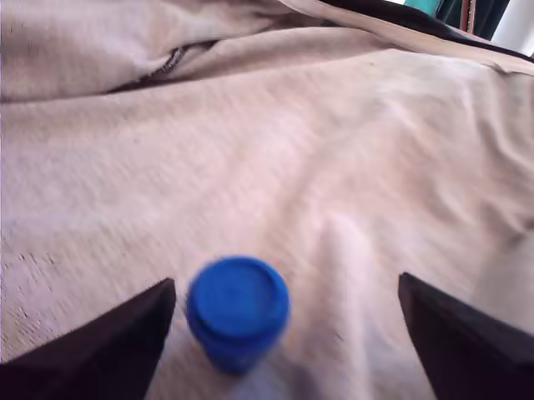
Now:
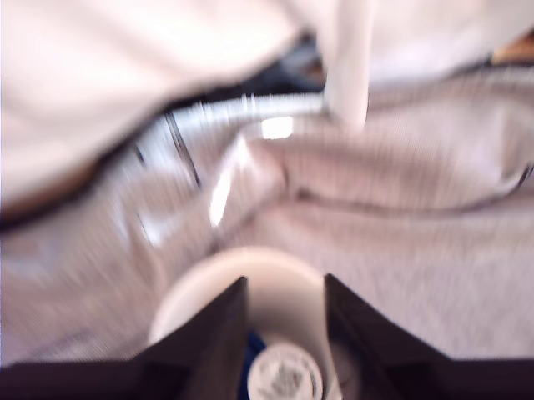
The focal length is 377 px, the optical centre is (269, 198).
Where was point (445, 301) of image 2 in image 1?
[69, 172]
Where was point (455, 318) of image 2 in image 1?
[77, 185]
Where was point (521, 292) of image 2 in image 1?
[155, 154]
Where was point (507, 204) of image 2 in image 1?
[153, 83]
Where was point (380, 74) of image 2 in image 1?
out of view
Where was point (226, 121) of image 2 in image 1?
out of view
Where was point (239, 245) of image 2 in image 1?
out of view
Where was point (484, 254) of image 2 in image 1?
[123, 127]
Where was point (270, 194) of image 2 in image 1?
out of view
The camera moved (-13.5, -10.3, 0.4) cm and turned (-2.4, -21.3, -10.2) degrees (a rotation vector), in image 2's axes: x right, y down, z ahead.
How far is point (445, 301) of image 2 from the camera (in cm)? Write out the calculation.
Match in image 1: (69, 172)
Lens distortion: small
Corrected for the turn = (69, 172) rotated by (2.4, 21.3, 10.2) degrees = (232, 140)
Disparity in x = 232 - 445 = -213 px
Pixels from centre = 232 - 269 = -37 px
Depth = (focal length * move right - pixels from centre * move ahead) / disparity = (377 * (-13.5) - (-37) * 0.4) / (-213) = (-5089.5 - (-14.8)) / (-213) = -5074.7 / (-213) = 23.8 cm
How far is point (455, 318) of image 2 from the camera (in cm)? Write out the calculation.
Match in image 1: (77, 185)
Lens distortion: small
Corrected for the turn = (77, 185) rotated by (2.4, 21.3, 10.2) degrees = (236, 153)
Disparity in x = 236 - 455 = -219 px
Pixels from centre = 236 - 269 = -33 px
Depth = (focal length * move right - pixels from centre * move ahead) / disparity = (377 * (-13.5) - (-33) * 0.4) / (-219) = (-5089.5 - (-13.2)) / (-219) = -5076.3 / (-219) = 23.2 cm
